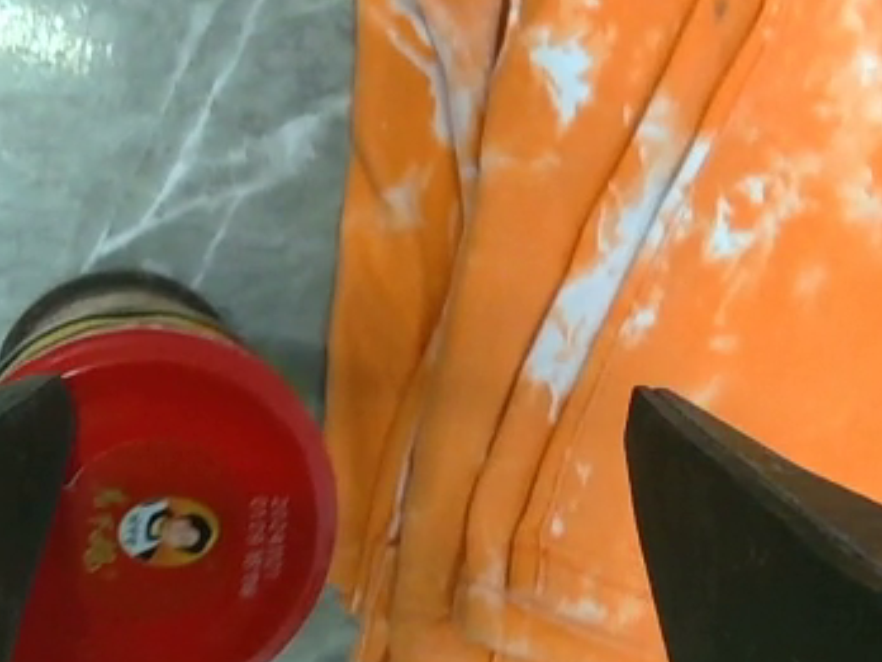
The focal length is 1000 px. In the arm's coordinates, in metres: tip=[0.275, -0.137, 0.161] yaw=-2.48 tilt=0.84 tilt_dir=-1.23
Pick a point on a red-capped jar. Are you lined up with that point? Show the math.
Red-capped jar: at (163, 546)
Where the gripper would land, going straight down: (198, 300)
Offset right in the picture ≈ -0.025 m
Offset up in the picture ≈ -0.025 m
Picture right, in the arm's axes = (cos(yaw), sin(yaw)) = (cos(-2.48), sin(-2.48)) = (-0.789, -0.614)
Picture up, in the arm's axes = (-sin(yaw), cos(yaw)) = (0.614, -0.789)
Move = offset right × picture right + offset up × picture up = -0.025 × (-0.789, -0.614) + (-0.025) × (0.614, -0.789) = (0.004, 0.035) m
New position = tip + move = (0.275, -0.137) + (0.004, 0.035) = (0.279, -0.102) m
Distance to move = √(0.004² + 0.035²) = 0.035 m
Lined up (within 0.02 m)? 0.035 ≥ 0.02, so no
